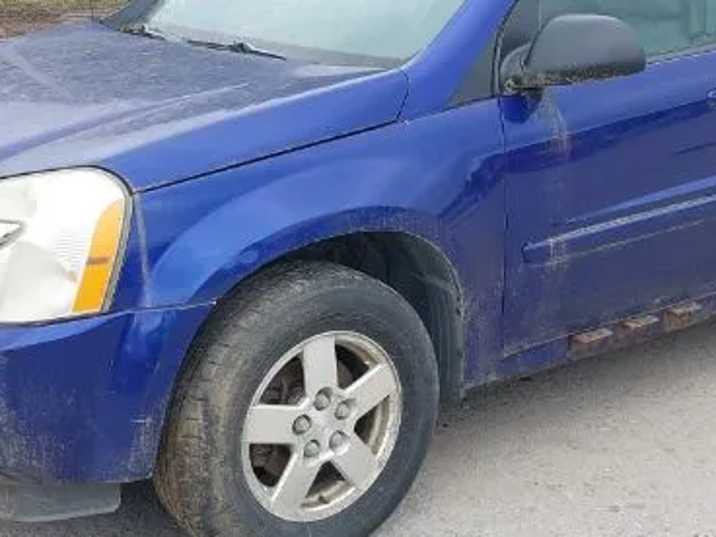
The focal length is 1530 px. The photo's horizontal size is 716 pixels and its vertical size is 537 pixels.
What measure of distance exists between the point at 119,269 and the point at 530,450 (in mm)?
1681

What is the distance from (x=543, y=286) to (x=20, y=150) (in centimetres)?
152

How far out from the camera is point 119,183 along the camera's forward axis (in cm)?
349

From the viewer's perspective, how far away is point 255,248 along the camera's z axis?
3.62 metres

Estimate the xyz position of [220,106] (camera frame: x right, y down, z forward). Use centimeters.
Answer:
(-34, -40, 381)

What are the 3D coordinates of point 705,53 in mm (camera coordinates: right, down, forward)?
(1080, -669, 4713)

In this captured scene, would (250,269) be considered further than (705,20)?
No

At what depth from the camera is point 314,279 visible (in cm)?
376

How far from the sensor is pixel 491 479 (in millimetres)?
4424

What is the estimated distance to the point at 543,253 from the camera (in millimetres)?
4263

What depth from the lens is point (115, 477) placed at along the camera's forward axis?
11.7 feet

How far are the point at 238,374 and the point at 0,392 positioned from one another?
542 mm

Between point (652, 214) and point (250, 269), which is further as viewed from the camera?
point (652, 214)

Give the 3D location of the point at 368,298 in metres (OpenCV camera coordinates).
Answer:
(0.03, 0.07, 3.82)

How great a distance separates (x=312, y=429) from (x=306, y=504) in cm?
20

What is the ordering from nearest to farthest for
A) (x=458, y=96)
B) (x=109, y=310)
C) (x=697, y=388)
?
(x=109, y=310) < (x=458, y=96) < (x=697, y=388)

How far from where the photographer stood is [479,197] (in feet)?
13.4

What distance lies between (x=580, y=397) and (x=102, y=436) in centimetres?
209

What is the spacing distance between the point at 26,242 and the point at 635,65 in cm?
175

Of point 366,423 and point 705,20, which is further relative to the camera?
point 705,20

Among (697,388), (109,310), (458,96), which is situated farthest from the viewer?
(697,388)

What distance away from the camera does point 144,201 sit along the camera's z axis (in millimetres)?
3500

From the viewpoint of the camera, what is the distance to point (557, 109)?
14.0ft
